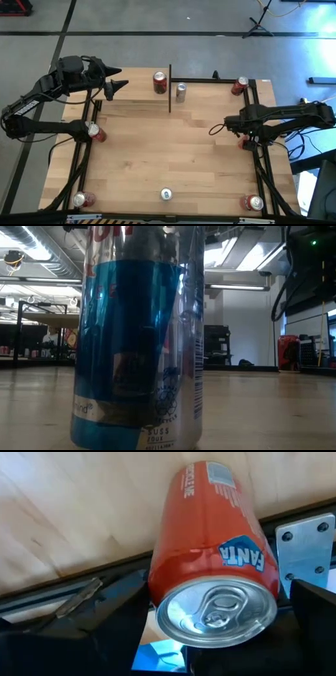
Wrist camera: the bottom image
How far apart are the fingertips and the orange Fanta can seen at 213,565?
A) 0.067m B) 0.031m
B
